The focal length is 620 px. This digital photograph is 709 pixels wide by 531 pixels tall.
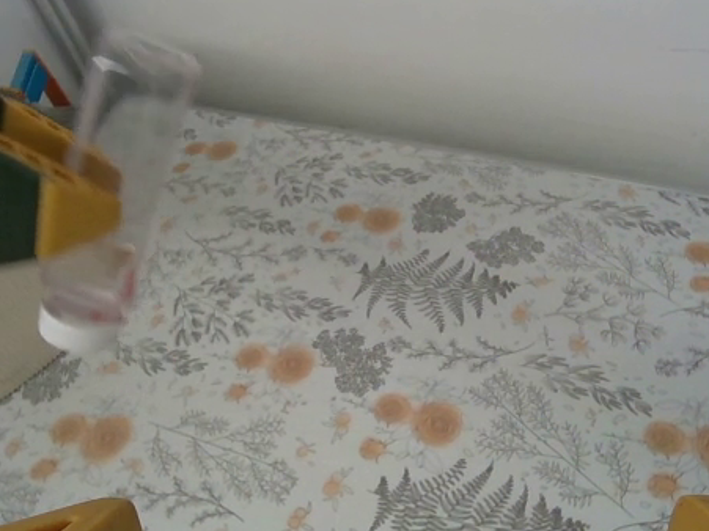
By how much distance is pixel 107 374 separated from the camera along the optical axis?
600 mm

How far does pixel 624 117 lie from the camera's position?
0.643 metres

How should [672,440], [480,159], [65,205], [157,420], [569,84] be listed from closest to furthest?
[65,205] → [672,440] → [157,420] → [569,84] → [480,159]

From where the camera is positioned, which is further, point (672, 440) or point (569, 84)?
point (569, 84)

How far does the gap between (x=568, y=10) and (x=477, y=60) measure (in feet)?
0.373

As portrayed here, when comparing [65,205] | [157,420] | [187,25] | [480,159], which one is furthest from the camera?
[187,25]

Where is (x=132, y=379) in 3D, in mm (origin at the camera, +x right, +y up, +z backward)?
(-207, -108, -591)

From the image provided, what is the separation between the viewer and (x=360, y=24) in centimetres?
72.4

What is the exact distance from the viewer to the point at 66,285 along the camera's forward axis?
31.1cm

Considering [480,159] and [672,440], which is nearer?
[672,440]

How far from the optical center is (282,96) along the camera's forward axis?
2.845ft

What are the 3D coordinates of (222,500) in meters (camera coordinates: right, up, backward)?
(-0.105, -0.187, -0.489)

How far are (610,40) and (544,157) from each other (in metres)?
0.162

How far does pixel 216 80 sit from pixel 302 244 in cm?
36.9

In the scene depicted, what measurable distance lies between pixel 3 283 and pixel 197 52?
0.467 meters

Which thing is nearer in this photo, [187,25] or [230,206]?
[230,206]

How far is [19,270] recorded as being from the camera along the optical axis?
22.11 inches

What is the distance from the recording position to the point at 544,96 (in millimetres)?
672

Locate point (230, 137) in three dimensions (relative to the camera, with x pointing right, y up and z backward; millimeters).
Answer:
(-161, 166, -833)

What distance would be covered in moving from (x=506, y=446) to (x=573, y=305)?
6.02 inches

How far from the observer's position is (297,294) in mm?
621

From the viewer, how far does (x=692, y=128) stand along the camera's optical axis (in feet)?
2.020

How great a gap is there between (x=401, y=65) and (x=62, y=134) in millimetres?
486
